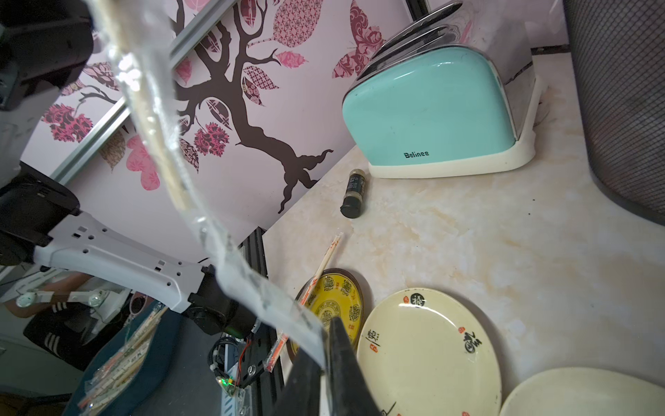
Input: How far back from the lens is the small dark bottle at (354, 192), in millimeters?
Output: 492
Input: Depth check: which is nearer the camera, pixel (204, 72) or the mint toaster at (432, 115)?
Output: mint toaster at (432, 115)
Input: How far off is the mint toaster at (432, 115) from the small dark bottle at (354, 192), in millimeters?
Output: 209
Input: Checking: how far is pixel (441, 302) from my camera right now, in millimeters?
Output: 282
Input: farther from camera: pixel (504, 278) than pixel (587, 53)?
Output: yes
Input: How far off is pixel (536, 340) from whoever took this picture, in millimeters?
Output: 224
